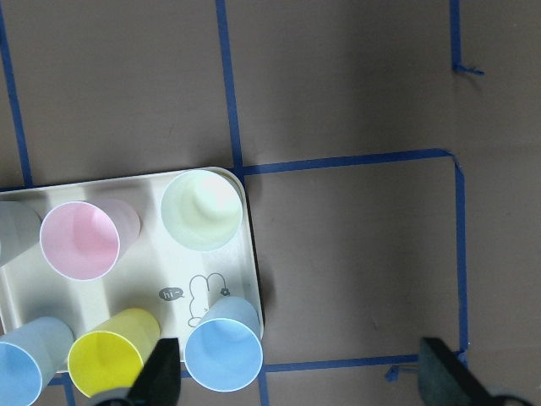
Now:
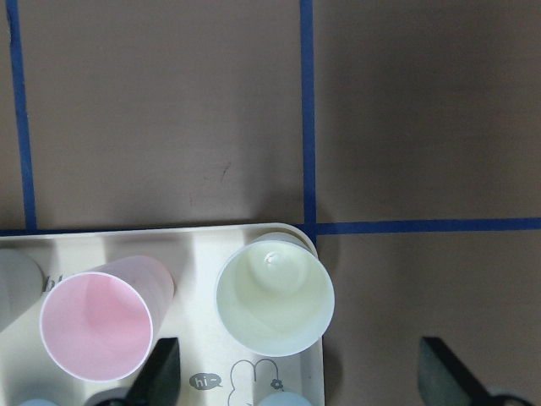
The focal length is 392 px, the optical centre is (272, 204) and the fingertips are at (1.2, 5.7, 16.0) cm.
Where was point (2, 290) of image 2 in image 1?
[12, 228]
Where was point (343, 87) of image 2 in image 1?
[253, 60]
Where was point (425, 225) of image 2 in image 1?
[324, 162]
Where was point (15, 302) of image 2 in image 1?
[22, 239]
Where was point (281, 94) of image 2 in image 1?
[207, 69]
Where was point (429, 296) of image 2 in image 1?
[334, 216]
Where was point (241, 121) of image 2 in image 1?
[179, 91]
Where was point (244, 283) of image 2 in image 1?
[189, 211]
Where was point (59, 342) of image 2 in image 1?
[55, 256]
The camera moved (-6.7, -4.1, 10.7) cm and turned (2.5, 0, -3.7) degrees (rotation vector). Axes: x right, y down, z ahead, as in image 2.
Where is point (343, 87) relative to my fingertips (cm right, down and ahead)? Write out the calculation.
In image 1: (253, 60)
Lens distortion: small
With the camera's turn undone = (253, 60) rotated by (-2.5, 0, 3.7) degrees = (262, 78)
Disparity in x = 262 - 343 = -81 px
Pixels from centre = 262 - 272 = -10 px
Depth = (focal length * move right - pixels from centre * move ahead) / disparity = (392 * (-6.7) - (-10) * 10.7) / (-81) = (-2626.4 - (-107)) / (-81) = -2519.4 / (-81) = 31.1 cm
Right of the camera = (x - centre x) * depth / focal length = (343 - 272) * 31.1 / 392 = 5.6 cm
Down from the camera = (y - centre y) * depth / focal length = (87 - 204) * 31.1 / 392 = -9.3 cm
From the fingertips = (right, down, depth) - fingertips = (5.6, -9.3, 31.1) - (1.2, 5.7, 16.0) = (4.4, -15.0, 15.1) cm
Between the fingers? no
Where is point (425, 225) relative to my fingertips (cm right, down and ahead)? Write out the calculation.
In image 1: (324, 162)
Lens distortion: small
With the camera's turn undone = (324, 162) rotated by (-2.5, 0, 3.7) degrees = (326, 183)
Disparity in x = 326 - 425 = -99 px
Pixels from centre = 326 - 272 = 54 px
Depth = (focal length * move right - pixels from centre * move ahead) / disparity = (392 * (-6.7) - 54 * 10.7) / (-99) = (-2626.4 - 577.8) / (-99) = -3204.2 / (-99) = 32.4 cm
Right of the camera = (x - centre x) * depth / focal length = (425 - 272) * 32.4 / 392 = 12.6 cm
Down from the camera = (y - centre y) * depth / focal length = (225 - 204) * 32.4 / 392 = 1.7 cm
From the fingertips = (right, down, depth) - fingertips = (12.6, 1.7, 32.4) - (1.2, 5.7, 16.0) = (11.4, -4.0, 16.4) cm
Between the fingers? no
